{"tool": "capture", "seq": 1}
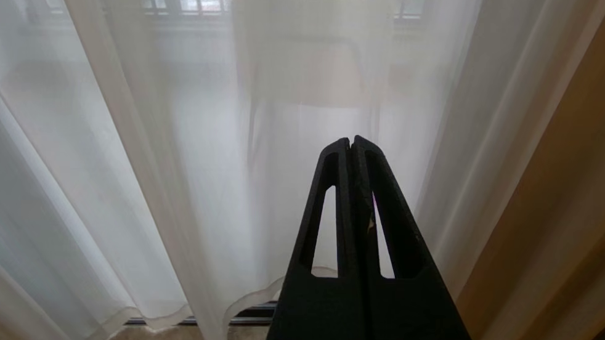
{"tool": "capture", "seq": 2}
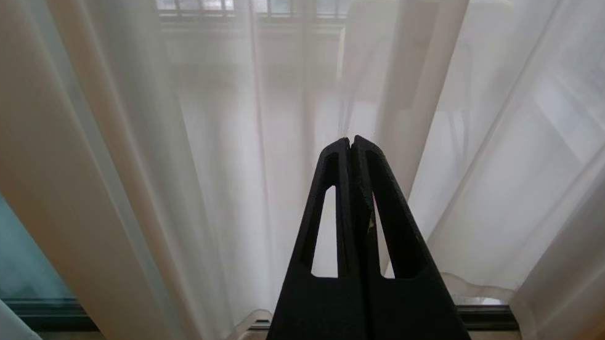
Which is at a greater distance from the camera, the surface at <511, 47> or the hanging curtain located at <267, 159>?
The hanging curtain located at <267, 159> is farther.
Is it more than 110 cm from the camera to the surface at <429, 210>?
no
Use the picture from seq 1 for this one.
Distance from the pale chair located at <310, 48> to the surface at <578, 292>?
Close to 43.3 cm.
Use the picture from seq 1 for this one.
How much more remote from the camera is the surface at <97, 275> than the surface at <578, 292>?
By about 41.8 cm.
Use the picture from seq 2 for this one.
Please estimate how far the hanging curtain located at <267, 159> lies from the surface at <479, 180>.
Just about 38.3 cm.
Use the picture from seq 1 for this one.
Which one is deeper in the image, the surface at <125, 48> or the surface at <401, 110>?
The surface at <401, 110>.
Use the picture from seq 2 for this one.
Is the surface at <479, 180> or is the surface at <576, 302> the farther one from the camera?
The surface at <576, 302> is farther.
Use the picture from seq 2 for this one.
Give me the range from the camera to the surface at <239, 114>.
I'd say 63.9 cm.
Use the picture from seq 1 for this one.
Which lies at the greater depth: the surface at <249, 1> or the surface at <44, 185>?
The farther one is the surface at <44, 185>.
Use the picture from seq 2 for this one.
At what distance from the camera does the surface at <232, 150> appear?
Around 68.8 cm.
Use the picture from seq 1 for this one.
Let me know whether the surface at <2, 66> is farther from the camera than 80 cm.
no
